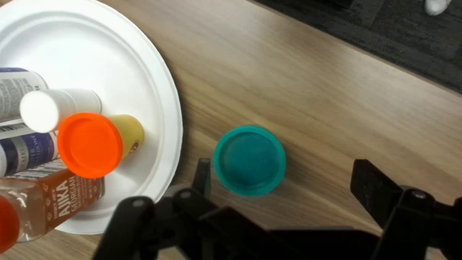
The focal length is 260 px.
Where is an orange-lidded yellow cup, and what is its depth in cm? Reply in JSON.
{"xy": [98, 138], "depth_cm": 20.1}
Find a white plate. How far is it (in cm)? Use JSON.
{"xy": [69, 40], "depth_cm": 24.1}
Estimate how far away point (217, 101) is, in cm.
23.6
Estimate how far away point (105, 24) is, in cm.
21.9
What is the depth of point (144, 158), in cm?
25.3
